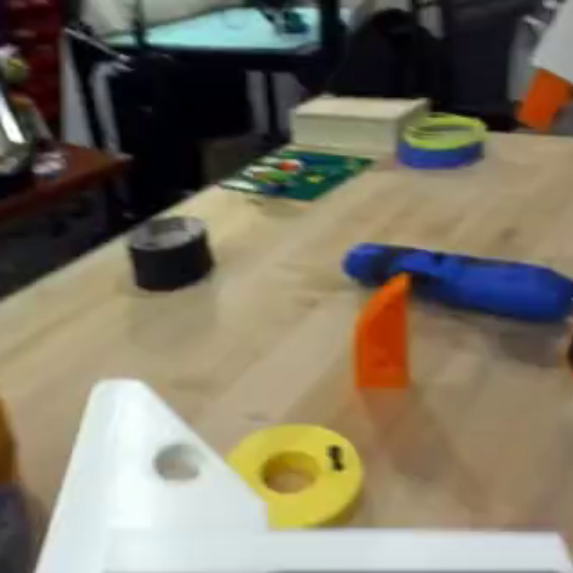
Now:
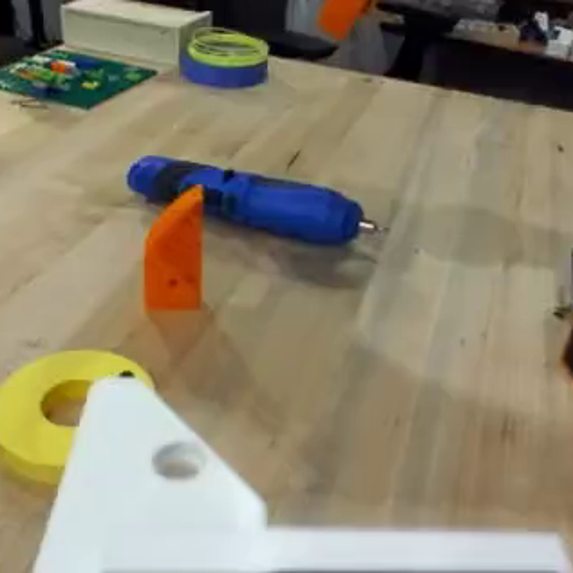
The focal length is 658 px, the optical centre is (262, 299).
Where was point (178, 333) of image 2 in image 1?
[384, 410]
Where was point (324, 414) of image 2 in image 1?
[531, 498]
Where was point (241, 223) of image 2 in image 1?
[450, 304]
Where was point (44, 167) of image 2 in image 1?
[271, 257]
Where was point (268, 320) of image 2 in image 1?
[475, 400]
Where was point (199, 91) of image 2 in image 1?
[415, 175]
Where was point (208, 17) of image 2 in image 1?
[423, 103]
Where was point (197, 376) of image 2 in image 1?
[402, 453]
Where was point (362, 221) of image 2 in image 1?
out of view
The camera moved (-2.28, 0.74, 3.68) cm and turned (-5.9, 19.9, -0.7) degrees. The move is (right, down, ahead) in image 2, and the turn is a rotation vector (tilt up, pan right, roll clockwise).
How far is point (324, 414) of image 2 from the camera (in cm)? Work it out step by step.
Match in image 1: (531, 498)
Lens distortion: small
With the camera's turn undone = (531, 498) rotated by (5.9, -19.9, 0.7) degrees = (284, 416)
Shift in x = 284 - 324 = -40 px
Pixels from centre = 284 - 262 = 22 px
Depth = (focal length * move right - pixels from centre * move ahead) / shift = (658 * (-2.28) - 22 * 3.68) / (-40) = (-1500.24 - 80.96) / (-40) = -1581.2 / (-40) = 39.5 cm
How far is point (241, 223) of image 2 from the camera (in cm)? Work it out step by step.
Match in image 1: (450, 304)
Lens distortion: small
With the camera's turn undone = (450, 304) rotated by (5.9, -19.9, 0.7) degrees = (217, 237)
Shift in x = 217 - 241 = -24 px
Pixels from centre = 217 - 262 = -45 px
Depth = (focal length * move right - pixels from centre * move ahead) / shift = (658 * (-2.28) - (-45) * 3.68) / (-24) = (-1500.24 - (-165.6)) / (-24) = -1334.64 / (-24) = 55.6 cm
